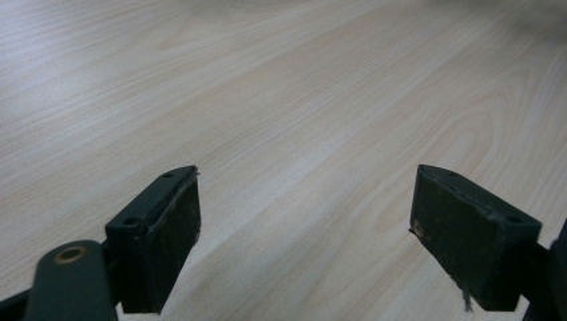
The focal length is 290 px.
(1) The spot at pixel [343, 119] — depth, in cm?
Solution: Roughly 17.7 centimetres from the viewpoint.
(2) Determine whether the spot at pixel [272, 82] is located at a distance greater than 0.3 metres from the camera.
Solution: No.
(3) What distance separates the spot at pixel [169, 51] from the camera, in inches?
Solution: 7.6 inches.
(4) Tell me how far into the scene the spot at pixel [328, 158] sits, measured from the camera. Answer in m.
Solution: About 0.160 metres from the camera.
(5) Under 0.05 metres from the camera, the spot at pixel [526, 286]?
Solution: No.
